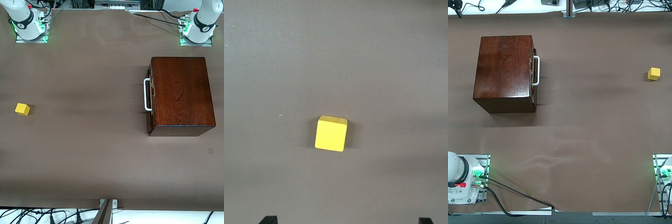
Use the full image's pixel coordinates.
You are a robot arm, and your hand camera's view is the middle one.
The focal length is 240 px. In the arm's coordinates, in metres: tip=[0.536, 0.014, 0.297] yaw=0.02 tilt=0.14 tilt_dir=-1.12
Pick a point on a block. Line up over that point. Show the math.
Block: at (331, 134)
Where the gripper would land: (349, 131)
Offset right in the image ~ -0.031 m
Offset up in the image ~ 0.006 m
Image right, in the arm's axes = (cos(yaw), sin(yaw)) = (cos(0.02), sin(0.02)) = (1.000, 0.020)
Image up, in the arm's axes = (-sin(yaw), cos(yaw)) = (-0.020, 1.000)
Move = offset right * image right + offset up * image up = -0.031 * (1.000, 0.020) + 0.006 * (-0.020, 1.000) = (-0.031, 0.005) m
Goal = tip + move = (0.536, 0.014) + (-0.031, 0.005) = (0.505, 0.019) m
Distance to move = sqrt((-0.031)**2 + 0.005**2) = 0.031 m
Lined up to begin with (within 0.02 m)? 0.031 >= 0.02, so no
